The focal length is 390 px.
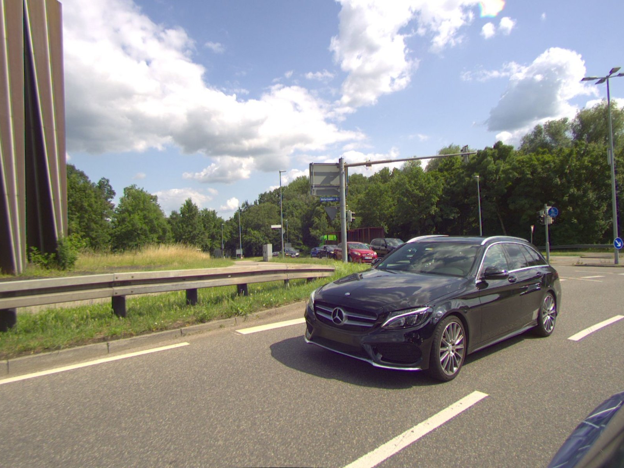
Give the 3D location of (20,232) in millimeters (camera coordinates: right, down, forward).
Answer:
(-11243, -57, 14174)

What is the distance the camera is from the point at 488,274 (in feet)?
15.8

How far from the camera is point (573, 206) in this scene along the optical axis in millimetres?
42486

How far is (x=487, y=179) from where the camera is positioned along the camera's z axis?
164ft

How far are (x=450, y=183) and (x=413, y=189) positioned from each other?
190 inches

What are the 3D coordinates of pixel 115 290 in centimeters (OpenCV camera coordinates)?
(-271, 75, 517)

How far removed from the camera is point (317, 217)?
249 feet

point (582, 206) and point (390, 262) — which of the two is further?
point (582, 206)

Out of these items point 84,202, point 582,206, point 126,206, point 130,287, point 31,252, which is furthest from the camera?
point 126,206

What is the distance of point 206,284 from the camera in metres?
6.32

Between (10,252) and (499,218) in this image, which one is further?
(499,218)

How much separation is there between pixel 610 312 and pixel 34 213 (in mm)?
19483

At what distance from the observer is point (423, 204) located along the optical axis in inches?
1986

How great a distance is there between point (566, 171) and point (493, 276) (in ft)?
157

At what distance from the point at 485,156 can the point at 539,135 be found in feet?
65.6

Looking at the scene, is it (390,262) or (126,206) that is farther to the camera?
(126,206)

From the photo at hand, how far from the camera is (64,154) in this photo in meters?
16.5

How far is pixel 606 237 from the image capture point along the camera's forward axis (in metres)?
47.1

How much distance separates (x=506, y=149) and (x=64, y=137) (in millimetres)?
47860

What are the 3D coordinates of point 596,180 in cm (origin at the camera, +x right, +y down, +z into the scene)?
(3119, -564, 4503)

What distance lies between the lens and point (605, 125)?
57.5 meters

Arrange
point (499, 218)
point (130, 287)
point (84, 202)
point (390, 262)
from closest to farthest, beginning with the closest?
point (130, 287) → point (390, 262) → point (499, 218) → point (84, 202)

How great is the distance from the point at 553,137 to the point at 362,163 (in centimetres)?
5149
